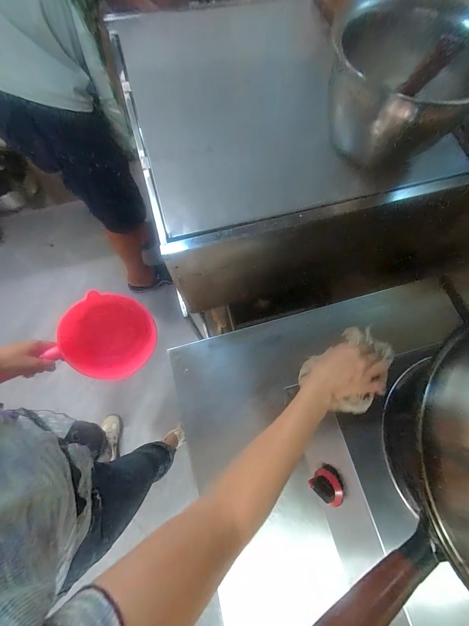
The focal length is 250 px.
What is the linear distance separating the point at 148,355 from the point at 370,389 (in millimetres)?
474

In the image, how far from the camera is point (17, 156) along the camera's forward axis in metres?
1.419

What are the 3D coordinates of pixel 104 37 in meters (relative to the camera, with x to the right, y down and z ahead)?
(-0.304, -0.647, 0.666)

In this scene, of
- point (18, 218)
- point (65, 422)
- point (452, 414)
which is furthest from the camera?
point (18, 218)

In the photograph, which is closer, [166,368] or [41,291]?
[166,368]

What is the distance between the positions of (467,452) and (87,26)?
1.105 m

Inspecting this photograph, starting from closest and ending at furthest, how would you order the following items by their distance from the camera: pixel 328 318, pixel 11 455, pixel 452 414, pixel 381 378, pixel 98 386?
pixel 11 455
pixel 452 414
pixel 381 378
pixel 328 318
pixel 98 386

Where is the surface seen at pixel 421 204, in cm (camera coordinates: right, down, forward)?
(37.1, -20.8, 49.5)

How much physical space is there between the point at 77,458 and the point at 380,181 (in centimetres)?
71.0

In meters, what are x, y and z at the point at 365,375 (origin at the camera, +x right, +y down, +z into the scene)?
(0.201, 0.099, 0.372)

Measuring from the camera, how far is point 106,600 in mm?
157

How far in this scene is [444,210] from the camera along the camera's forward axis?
510 millimetres

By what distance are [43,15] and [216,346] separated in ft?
2.639

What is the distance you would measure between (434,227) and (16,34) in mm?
971

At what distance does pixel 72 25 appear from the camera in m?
0.634

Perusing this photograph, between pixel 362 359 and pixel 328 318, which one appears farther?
pixel 328 318

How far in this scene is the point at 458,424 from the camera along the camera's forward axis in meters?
0.306

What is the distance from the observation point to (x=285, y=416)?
0.358 metres

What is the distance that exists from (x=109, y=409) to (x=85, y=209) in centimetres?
109.1

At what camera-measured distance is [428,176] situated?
0.467 meters

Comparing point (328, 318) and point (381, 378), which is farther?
point (328, 318)

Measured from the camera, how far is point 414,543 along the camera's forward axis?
0.771ft

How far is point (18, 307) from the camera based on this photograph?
58.49 inches
